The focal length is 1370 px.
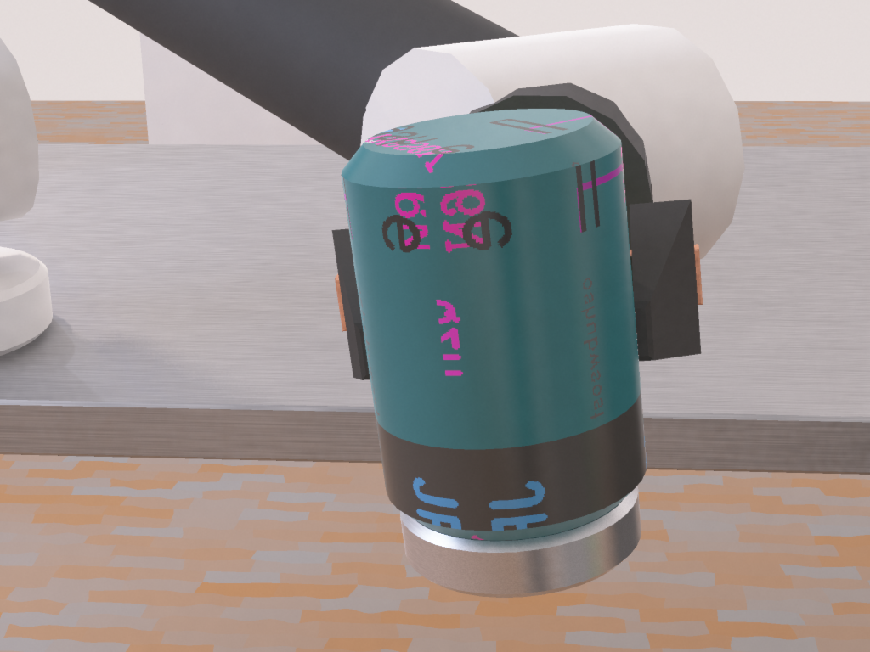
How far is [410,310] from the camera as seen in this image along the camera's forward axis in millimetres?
308

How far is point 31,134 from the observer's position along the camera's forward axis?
735 mm

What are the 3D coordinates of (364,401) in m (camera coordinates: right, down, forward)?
(-0.035, 0.037, 0.677)

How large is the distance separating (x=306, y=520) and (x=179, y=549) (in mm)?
195

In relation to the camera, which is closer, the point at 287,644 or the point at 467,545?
the point at 467,545

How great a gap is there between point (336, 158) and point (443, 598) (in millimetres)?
807

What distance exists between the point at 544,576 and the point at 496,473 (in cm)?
3.0

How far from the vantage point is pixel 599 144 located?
0.307m

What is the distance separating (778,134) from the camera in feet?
15.772

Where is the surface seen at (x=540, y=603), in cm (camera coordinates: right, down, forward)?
(14.0, 36.8, 182.2)

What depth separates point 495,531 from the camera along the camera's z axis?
12.53 inches

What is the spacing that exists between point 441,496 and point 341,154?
0.279m

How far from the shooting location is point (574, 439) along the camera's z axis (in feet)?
1.028

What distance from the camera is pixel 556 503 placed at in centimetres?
31.6

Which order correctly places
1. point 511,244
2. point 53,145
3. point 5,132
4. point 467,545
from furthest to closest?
1. point 53,145
2. point 5,132
3. point 467,545
4. point 511,244

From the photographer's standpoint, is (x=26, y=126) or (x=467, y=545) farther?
(x=26, y=126)

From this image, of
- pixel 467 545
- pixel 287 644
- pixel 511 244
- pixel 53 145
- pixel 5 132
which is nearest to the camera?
pixel 511 244

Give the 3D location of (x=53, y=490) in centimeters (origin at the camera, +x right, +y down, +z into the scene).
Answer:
(-60.3, 26.0, 216.9)

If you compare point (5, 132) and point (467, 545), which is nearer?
point (467, 545)

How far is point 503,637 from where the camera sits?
174.4cm

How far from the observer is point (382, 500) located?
6.951 feet

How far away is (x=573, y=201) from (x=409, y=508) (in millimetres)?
85

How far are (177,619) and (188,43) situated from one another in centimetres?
132.2
